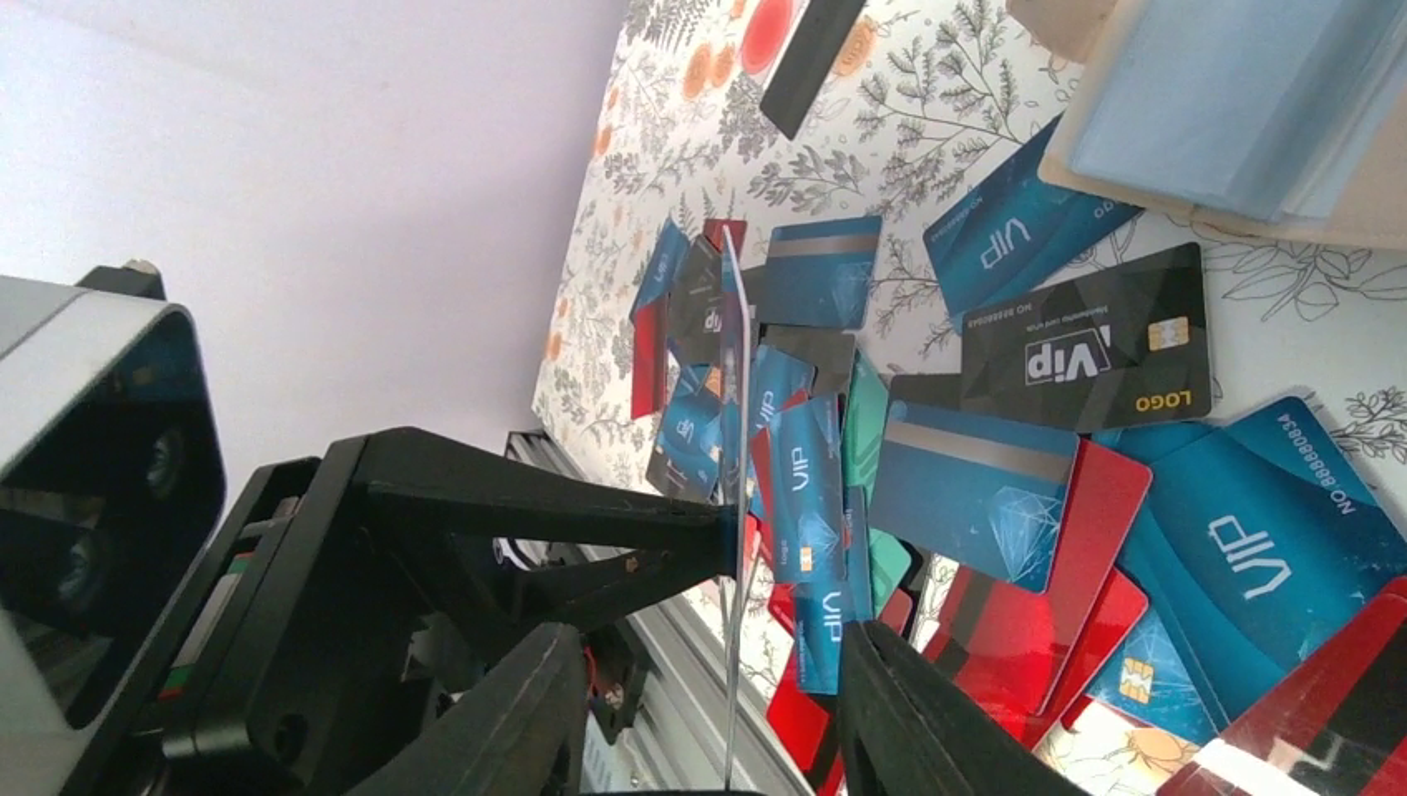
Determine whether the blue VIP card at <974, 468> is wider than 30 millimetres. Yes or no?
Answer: Yes
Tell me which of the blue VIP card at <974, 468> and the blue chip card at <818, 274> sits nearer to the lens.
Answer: The blue VIP card
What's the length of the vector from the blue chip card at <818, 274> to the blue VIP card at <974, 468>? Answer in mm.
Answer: 140 millimetres
